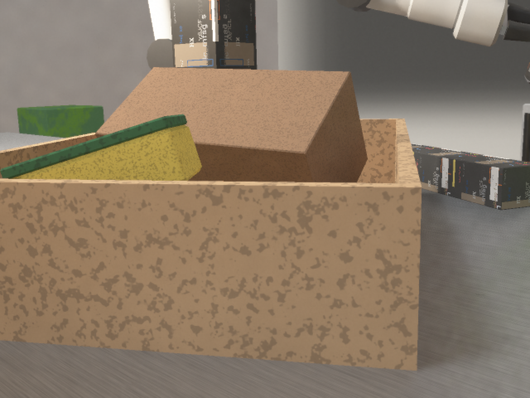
Is distance camera to the box at (474, 177) smaller than 1.2m? Reply YES or NO.
YES
Say which is nearer to the lens: the point at (206, 211) or the point at (285, 168).
Closer: the point at (206, 211)
What distance separates the point at (153, 117) from the camera? Round it.
The point at (153, 117) sits about 0.45m away.
Do you think the point at (374, 282) or the point at (170, 133) is closer to the camera?
The point at (374, 282) is in front.
From where this photo was taken, how far away is the point at (103, 271)? Round it.
Somewhere near 0.26m.
distance from camera to the point at (195, 308)? Round it.
0.26m.
distance the point at (153, 117) and the box at (474, 177)
Round it.
My estimate is 0.30m.
Give the 3D distance separating the point at (206, 211) and the point at (195, 308). Round it.
Roughly 0.04m in a straight line.
